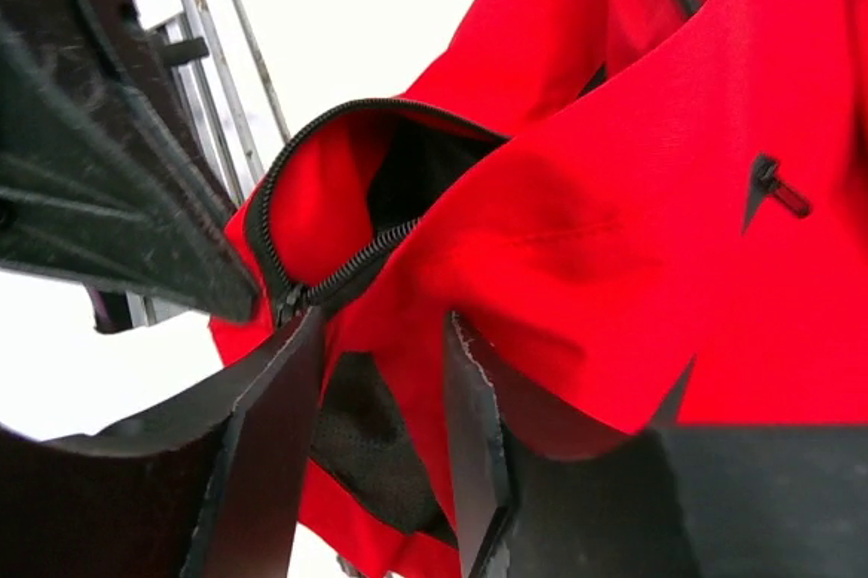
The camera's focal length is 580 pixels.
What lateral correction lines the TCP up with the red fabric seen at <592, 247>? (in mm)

I'd say 53 mm to the right.

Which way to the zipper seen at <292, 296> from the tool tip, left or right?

My answer: left.

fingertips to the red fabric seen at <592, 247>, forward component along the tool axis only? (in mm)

Roughly 15 mm.

